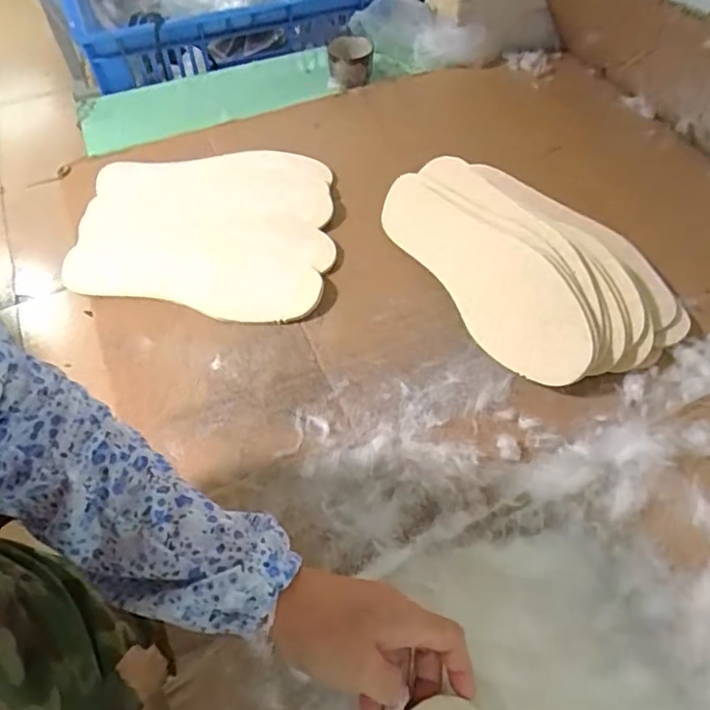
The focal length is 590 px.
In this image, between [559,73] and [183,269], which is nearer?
[183,269]

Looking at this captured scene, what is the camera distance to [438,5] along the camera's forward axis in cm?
85.2

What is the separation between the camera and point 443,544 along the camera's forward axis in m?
0.414

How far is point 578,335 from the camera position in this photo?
49.4cm

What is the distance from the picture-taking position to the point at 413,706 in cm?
34.3

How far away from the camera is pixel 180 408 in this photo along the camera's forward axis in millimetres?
539

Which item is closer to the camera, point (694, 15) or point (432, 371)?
point (432, 371)

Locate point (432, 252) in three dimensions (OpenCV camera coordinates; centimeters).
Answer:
(8.0, -10.5, 60.0)

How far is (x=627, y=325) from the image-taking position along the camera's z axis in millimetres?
526

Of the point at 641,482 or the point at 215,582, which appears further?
the point at 641,482

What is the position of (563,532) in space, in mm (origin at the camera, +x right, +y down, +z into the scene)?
(145, 123, 409)

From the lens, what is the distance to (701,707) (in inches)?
13.86

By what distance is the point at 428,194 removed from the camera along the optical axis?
61.0 centimetres

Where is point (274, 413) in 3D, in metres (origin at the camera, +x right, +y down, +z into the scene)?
(-0.072, 0.052, 0.522)

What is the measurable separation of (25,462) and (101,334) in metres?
0.296

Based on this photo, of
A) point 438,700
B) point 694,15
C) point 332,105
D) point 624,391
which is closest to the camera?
point 438,700

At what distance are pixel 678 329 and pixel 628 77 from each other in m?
0.481

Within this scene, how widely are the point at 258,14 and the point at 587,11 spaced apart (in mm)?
452

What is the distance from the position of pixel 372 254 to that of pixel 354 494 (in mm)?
266

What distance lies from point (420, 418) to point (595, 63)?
66.8 cm

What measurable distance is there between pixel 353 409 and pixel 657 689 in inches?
11.59

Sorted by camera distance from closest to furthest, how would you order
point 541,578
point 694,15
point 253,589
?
point 253,589, point 541,578, point 694,15

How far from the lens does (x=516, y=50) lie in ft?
2.905
